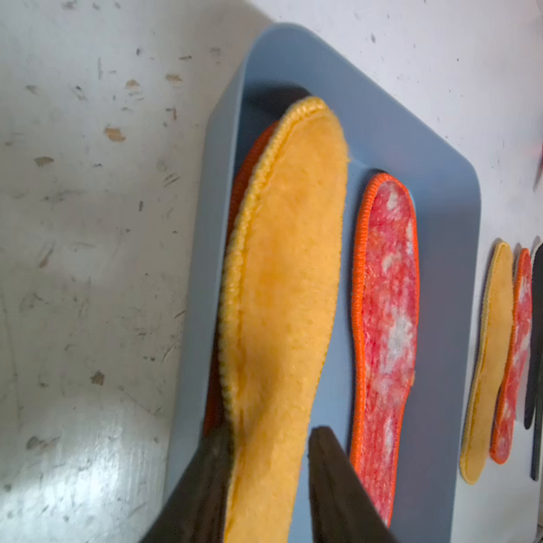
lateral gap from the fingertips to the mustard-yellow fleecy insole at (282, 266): 0.4 cm right.
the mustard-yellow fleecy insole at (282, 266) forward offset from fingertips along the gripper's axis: 2.6 cm.
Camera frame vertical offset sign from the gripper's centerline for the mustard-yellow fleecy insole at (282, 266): Up.
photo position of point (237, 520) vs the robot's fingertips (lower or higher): Lower.
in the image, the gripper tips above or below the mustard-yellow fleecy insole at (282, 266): Below.
